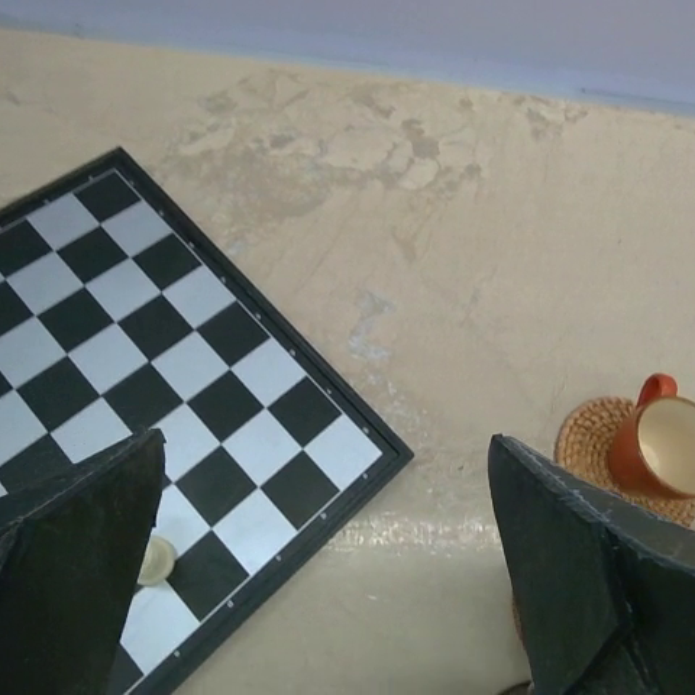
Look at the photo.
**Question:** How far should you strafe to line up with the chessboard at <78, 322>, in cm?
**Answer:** Something like 17.0 cm to the left.

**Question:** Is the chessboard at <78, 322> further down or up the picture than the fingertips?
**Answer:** In the picture, the chessboard at <78, 322> appears further up.

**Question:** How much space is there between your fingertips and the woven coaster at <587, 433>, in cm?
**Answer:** Around 30.9 cm to the woven coaster at <587, 433>.

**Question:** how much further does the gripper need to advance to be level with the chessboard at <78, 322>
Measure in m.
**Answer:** Approx. 0.176 m.

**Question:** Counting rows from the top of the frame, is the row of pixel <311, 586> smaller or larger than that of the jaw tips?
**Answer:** The row number is larger for pixel <311, 586>.

